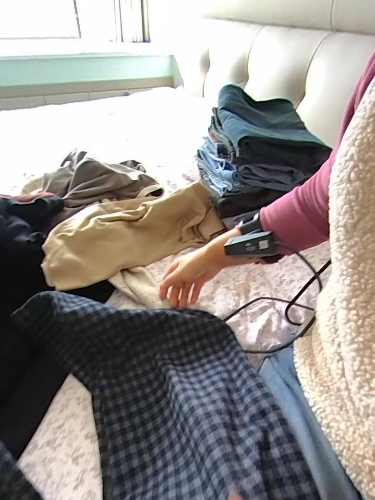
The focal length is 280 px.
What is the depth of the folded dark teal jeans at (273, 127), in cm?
67.3
